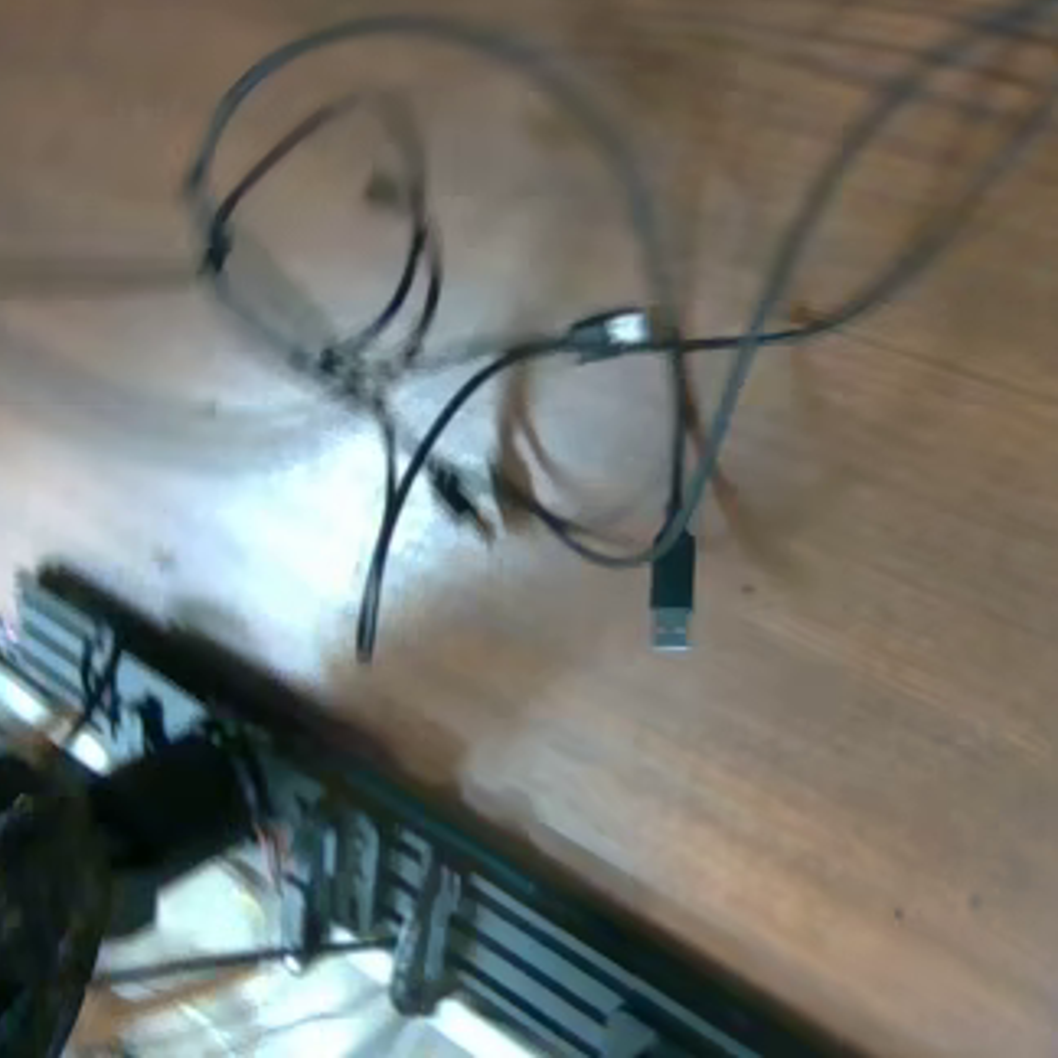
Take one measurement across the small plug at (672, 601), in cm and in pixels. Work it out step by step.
Actual size ~ 4.0 cm
Edges: (672, 543), (672, 651)
Apparent size = 651 - 543 = 108 px
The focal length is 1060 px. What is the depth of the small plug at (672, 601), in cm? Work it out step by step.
Depth = focal length * actual size / apparent size = 1060 * 4.0 / 108 = 39.3 cm
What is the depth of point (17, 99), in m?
0.536
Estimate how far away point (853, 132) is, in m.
0.311
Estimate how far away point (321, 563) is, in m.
0.483
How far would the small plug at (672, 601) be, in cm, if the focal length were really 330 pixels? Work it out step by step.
Depth = focal length * actual size / apparent size = 330 * 4.0 / 108 = 12.2 cm
